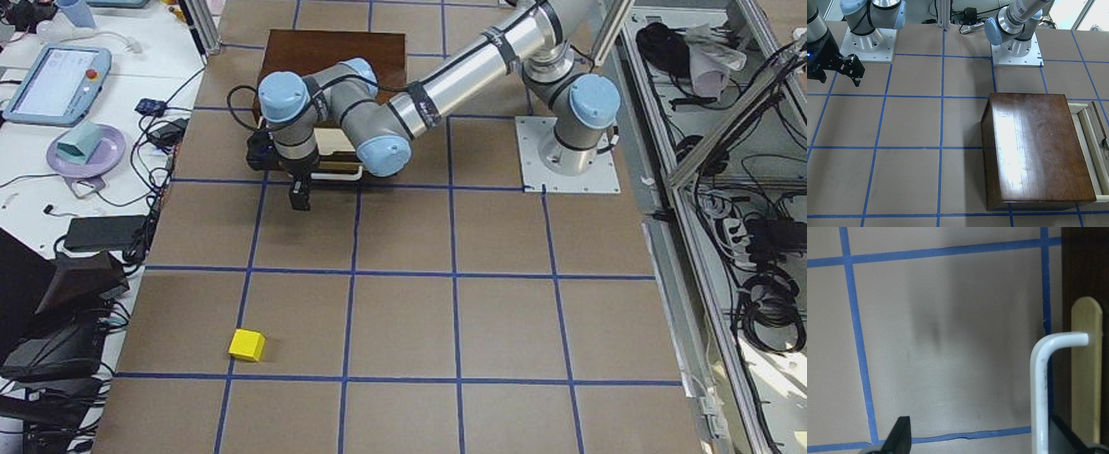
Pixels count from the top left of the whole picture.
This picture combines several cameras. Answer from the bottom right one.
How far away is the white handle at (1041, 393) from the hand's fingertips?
5.6 centimetres
